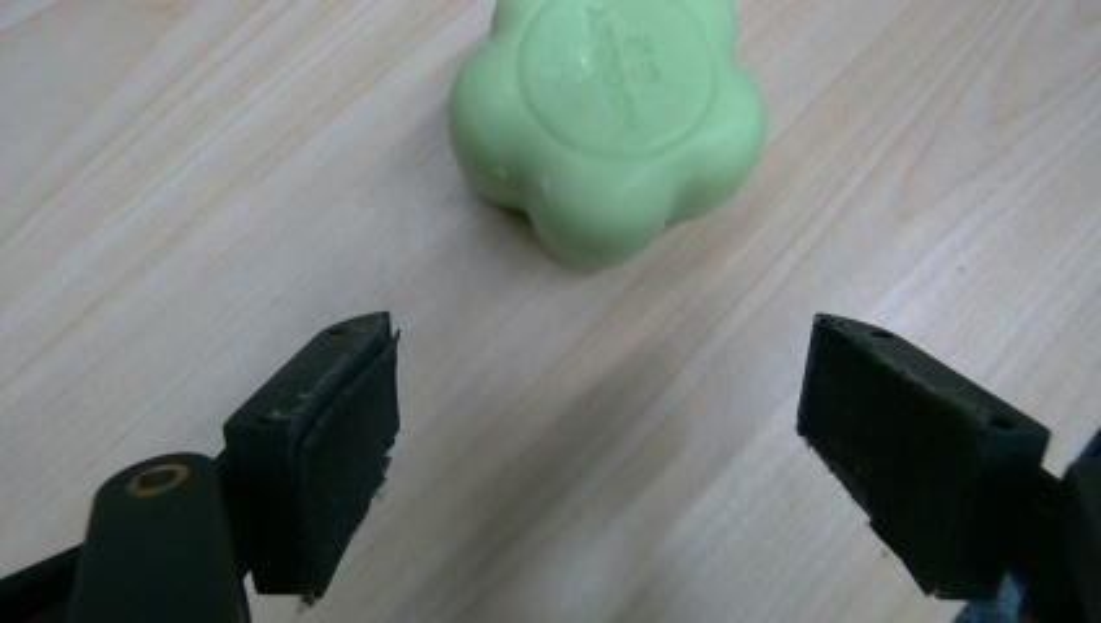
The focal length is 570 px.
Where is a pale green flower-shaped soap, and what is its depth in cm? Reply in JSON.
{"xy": [608, 110], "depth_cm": 10.7}
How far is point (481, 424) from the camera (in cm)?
13.1
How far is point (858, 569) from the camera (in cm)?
13.0
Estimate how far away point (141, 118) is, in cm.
13.9
